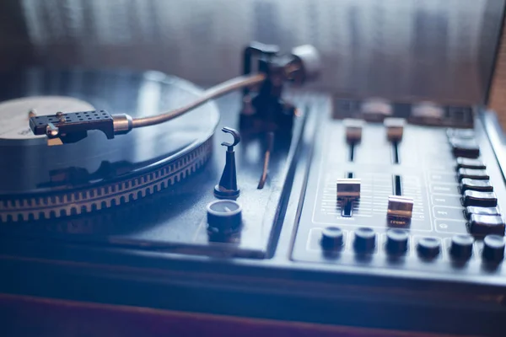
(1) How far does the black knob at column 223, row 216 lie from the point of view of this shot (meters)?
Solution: 0.664 meters or so.
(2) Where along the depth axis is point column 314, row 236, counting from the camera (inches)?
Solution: 26.8 inches, roughly.
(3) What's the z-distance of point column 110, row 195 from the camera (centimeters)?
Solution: 69.0 centimeters.
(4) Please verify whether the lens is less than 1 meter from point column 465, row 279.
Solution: Yes
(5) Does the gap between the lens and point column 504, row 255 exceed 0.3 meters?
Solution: Yes
